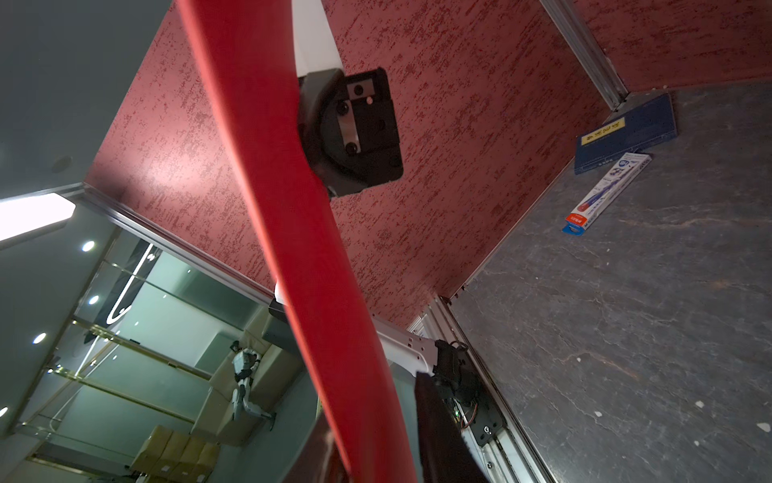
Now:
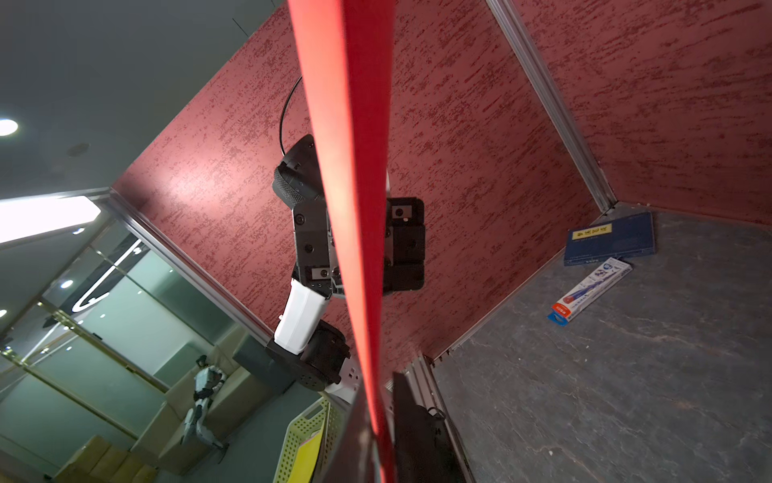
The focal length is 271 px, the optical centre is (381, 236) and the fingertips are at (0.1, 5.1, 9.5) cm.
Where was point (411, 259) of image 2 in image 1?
[383, 144]
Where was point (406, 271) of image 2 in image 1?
[380, 159]
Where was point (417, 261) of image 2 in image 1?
[390, 146]
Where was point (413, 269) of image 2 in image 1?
[387, 153]
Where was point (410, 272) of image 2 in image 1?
[385, 158]
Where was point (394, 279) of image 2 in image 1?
[367, 171]
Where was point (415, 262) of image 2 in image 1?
[388, 147]
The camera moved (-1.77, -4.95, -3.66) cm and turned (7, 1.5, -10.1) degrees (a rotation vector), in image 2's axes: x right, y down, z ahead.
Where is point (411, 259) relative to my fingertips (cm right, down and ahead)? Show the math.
Match in image 1: (383, 144)
Lens distortion: small, but non-square pixels can throw off triangulation
Depth: about 21.7 cm
Right of the camera = (x - centre x) * depth / focal length = (411 - 381) * 21.7 / 271 = 2.4 cm
Down from the camera = (y - centre y) * depth / focal length = (259 - 236) * 21.7 / 271 = 1.8 cm
Offset = (right, down, depth) - fingertips = (2.4, 1.8, 21.7) - (0.1, 5.1, 9.5) = (2.3, -3.3, 12.2) cm
Between the fingers? no
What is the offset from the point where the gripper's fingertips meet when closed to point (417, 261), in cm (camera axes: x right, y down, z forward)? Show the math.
Match in image 1: (390, 146)
Lens distortion: small, but non-square pixels can throw off triangulation
Depth: about 21.8 cm
Right of the camera: about 2.9 cm
Down from the camera: about 1.8 cm
Offset = (right, down, depth) - fingertips = (2.9, 1.8, 21.8) - (0.1, 5.1, 9.5) = (2.8, -3.3, 12.3) cm
Between the fingers? no
